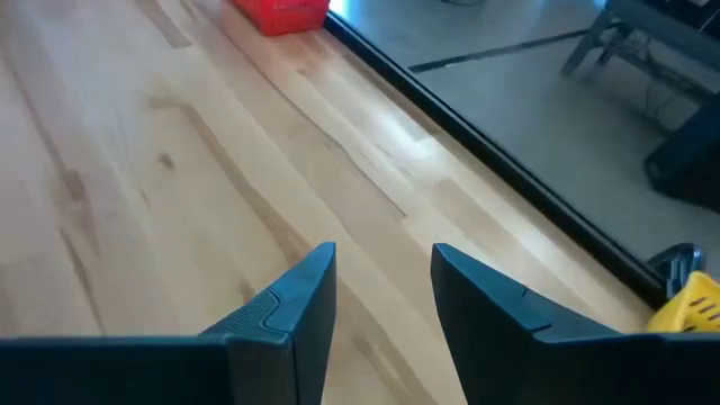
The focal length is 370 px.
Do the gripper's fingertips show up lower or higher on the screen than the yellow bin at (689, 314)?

higher

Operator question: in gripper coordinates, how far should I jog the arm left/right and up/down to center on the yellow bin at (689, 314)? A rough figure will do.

right by 23 cm, then down by 11 cm

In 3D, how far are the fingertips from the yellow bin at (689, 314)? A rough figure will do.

about 28 cm

